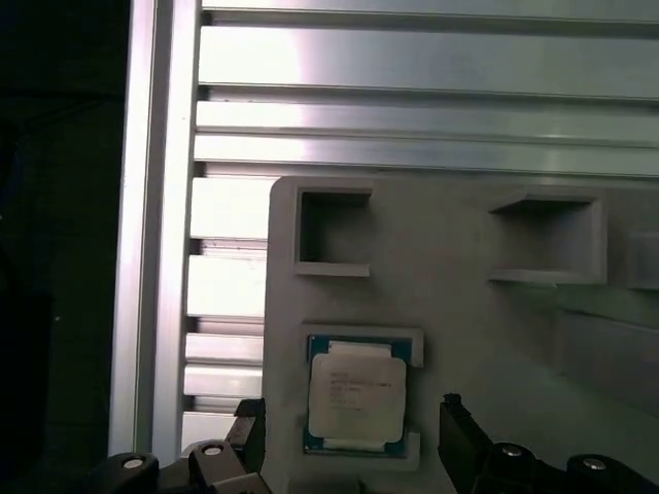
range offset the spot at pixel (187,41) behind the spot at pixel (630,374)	6 centimetres
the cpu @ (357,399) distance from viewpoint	18 centimetres
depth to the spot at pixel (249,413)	13 centimetres
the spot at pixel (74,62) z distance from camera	104 centimetres
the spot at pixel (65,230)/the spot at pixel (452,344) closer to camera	The spot at pixel (452,344)
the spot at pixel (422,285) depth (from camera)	20 centimetres
